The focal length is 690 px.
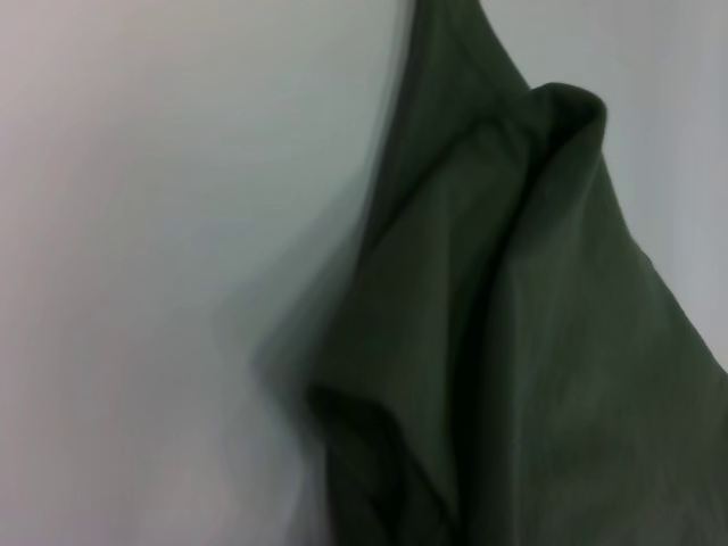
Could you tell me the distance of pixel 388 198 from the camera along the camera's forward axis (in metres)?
0.209

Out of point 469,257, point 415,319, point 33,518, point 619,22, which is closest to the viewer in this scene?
point 33,518

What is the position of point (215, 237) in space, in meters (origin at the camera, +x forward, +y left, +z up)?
(0.160, 0.032, 0.009)

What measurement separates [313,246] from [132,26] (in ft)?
0.225

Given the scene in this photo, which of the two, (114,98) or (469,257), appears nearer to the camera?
(114,98)

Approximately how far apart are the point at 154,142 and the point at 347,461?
0.303 feet

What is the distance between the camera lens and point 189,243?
0.154 m

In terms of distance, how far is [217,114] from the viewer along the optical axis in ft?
0.534

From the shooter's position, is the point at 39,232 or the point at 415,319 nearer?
the point at 39,232

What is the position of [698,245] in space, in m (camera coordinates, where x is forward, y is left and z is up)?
(0.514, -0.251, 0.024)

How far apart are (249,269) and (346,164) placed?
50mm

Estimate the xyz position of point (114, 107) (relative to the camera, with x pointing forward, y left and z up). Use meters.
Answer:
(0.142, 0.049, 0.035)

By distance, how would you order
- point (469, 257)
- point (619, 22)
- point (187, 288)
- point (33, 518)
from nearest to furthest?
point (33, 518)
point (187, 288)
point (469, 257)
point (619, 22)

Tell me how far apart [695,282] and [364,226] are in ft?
1.249

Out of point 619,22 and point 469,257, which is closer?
point 469,257

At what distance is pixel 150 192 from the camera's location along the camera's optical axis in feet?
0.482

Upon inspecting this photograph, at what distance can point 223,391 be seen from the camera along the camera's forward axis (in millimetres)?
158

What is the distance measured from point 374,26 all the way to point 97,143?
108 mm

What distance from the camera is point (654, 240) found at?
1.395 feet

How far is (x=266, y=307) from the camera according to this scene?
17.0cm

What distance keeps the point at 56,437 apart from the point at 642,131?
390 millimetres

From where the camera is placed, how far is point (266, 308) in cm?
17.0

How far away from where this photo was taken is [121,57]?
144mm
